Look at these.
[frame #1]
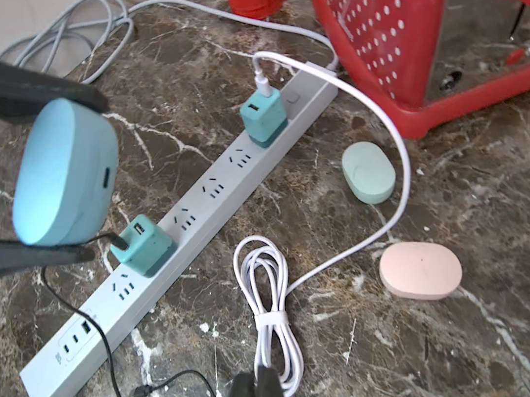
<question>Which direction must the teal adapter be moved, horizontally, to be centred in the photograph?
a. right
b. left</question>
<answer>a</answer>
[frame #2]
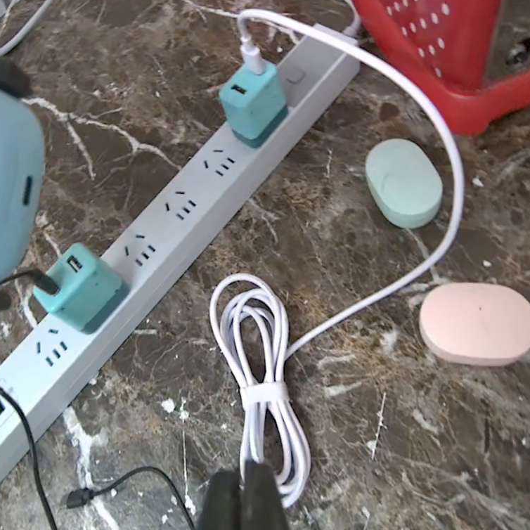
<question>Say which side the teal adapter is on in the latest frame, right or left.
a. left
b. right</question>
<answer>a</answer>
